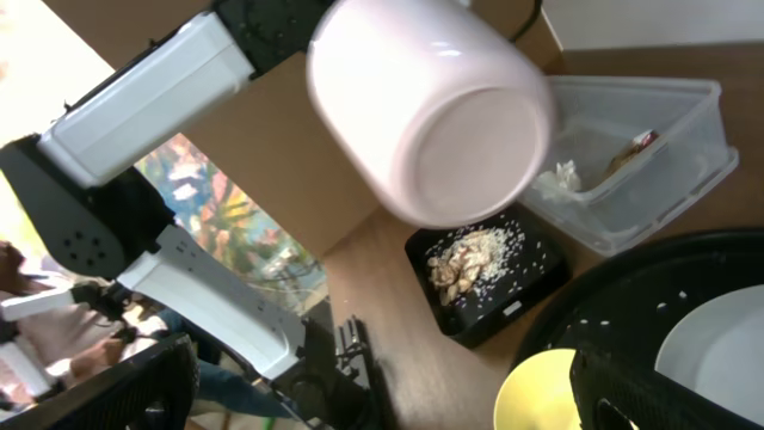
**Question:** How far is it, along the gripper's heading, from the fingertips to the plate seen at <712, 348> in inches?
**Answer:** Roughly 7.2 inches ahead of the tips.

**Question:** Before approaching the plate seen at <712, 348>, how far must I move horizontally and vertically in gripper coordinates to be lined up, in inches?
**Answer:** Move 11.2 inches to the right and 6.7 inches down.

